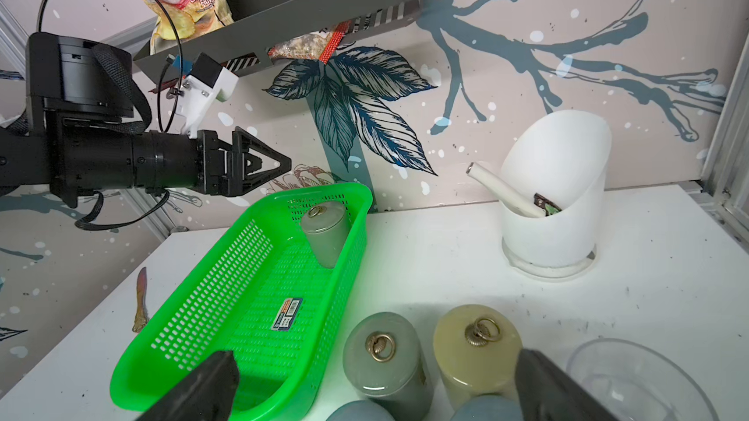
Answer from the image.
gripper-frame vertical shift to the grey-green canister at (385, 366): 16.5 cm down
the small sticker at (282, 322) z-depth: 45.9 cm
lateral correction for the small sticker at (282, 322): left
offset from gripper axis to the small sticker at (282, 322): 14.4 cm left, then 28.1 cm down
